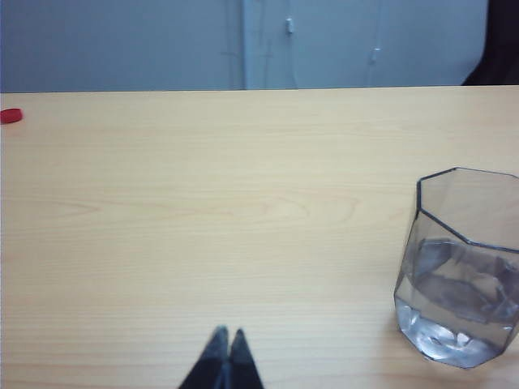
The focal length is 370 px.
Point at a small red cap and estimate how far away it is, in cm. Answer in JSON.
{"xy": [10, 115], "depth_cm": 55.9}
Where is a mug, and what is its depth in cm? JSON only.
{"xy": [461, 268], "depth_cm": 18.5}
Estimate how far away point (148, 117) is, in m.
0.57
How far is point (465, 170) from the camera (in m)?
0.22
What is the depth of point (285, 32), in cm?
168.7
